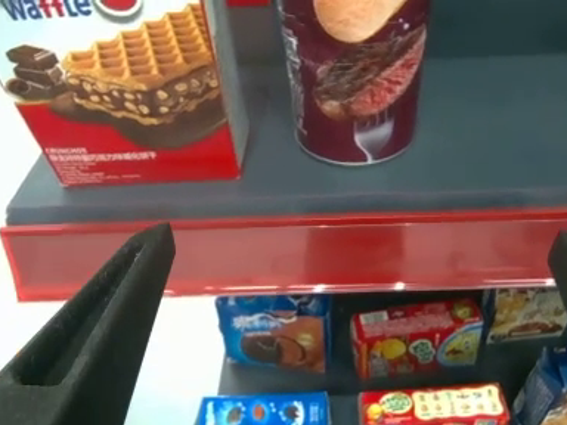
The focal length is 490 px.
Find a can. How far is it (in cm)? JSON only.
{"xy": [355, 39], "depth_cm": 19.8}
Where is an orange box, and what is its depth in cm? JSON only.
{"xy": [433, 421], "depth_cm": 47.2}
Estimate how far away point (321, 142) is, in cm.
24.0
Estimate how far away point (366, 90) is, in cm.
21.4
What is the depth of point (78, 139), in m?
0.227
